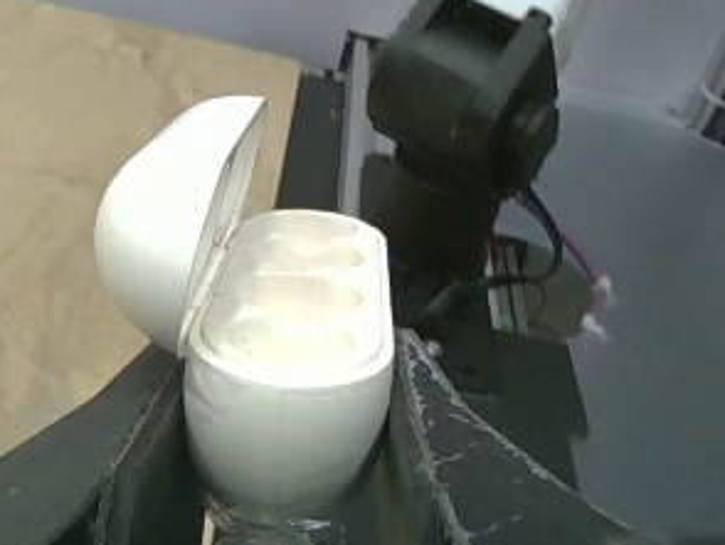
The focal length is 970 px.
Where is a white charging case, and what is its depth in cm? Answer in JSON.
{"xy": [272, 299], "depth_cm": 11.8}
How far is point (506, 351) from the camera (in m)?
0.480
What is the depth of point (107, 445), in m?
0.096
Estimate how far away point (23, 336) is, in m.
0.424
